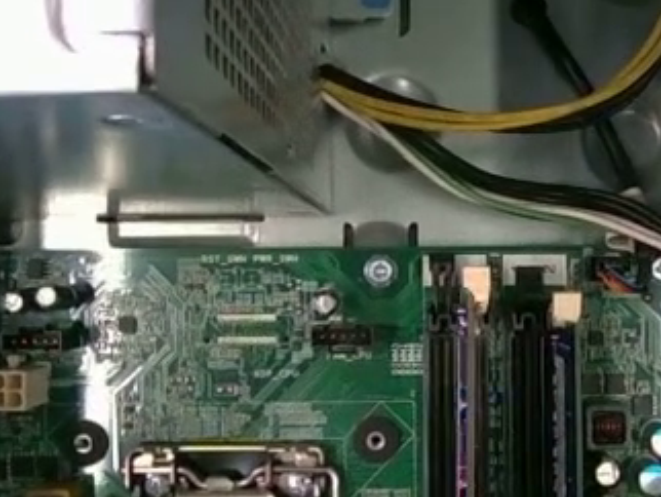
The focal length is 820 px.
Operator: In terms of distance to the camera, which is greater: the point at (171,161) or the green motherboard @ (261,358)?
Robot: the green motherboard @ (261,358)
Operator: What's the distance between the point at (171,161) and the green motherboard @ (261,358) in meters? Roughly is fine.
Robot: 0.10 m
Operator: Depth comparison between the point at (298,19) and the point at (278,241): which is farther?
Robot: the point at (278,241)
